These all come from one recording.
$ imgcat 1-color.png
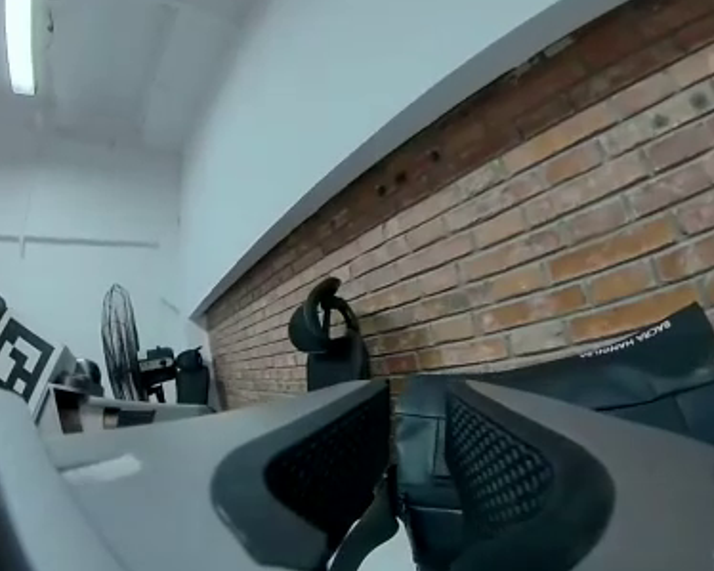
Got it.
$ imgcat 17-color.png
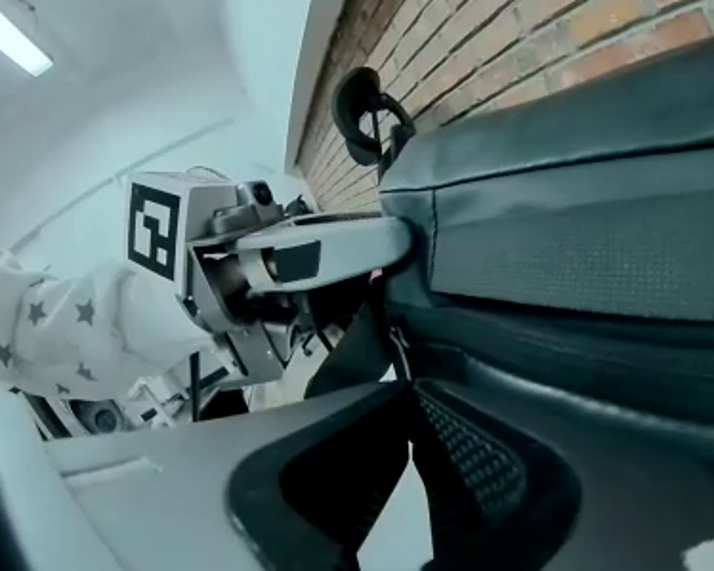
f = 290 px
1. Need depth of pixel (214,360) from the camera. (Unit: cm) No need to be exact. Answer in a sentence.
The distance between the camera and pixel (214,360) comes out to 22cm.
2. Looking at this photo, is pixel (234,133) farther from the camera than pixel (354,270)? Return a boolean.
True
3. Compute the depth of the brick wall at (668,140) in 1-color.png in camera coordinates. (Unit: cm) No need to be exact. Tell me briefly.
The depth of the brick wall at (668,140) in 1-color.png is 26cm.
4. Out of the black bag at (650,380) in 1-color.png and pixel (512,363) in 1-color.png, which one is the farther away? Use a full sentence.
Comparing pixel (512,363) in 1-color.png and the black bag at (650,380) in 1-color.png, the more distant object is pixel (512,363) in 1-color.png.
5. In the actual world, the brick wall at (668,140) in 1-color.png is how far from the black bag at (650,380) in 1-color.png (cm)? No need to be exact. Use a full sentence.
Between the brick wall at (668,140) in 1-color.png and the black bag at (650,380) in 1-color.png, the distance is 44cm.
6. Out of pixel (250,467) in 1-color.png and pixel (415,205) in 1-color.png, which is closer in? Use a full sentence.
Looking at pixel (250,467) in 1-color.png and pixel (415,205) in 1-color.png, the camera sits closer to pixel (250,467) in 1-color.png.
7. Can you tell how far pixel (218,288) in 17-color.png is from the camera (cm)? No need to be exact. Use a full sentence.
Judging by eye, pixel (218,288) in 17-color.png is 17cm from the camera.
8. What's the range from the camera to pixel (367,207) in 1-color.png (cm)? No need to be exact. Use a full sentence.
Relative to the camera, pixel (367,207) in 1-color.png sits at a depth of 82cm.
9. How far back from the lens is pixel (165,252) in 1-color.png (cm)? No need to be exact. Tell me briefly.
The camera depth at pixel (165,252) in 1-color.png is 248cm.
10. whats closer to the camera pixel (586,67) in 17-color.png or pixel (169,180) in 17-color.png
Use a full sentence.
The nearer to the camera, of pixel (586,67) in 17-color.png and pixel (169,180) in 17-color.png, is pixel (169,180) in 17-color.png.
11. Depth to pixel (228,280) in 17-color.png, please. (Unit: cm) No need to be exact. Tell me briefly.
The distance between the lens and pixel (228,280) in 17-color.png is 18cm.
